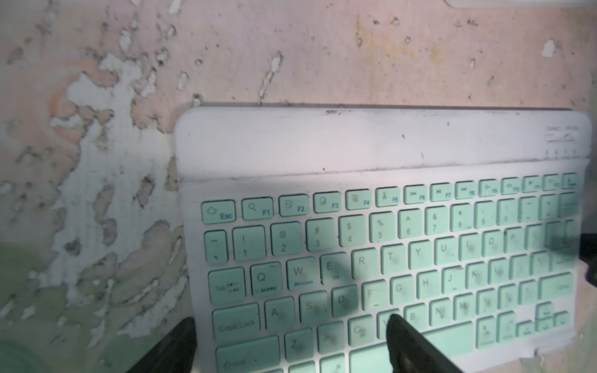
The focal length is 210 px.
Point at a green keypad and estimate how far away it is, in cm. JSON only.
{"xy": [320, 227], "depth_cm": 9.7}
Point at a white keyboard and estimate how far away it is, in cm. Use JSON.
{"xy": [355, 215], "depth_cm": 10.1}
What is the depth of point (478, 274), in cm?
11.8
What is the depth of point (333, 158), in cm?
9.8
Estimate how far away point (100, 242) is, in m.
0.08
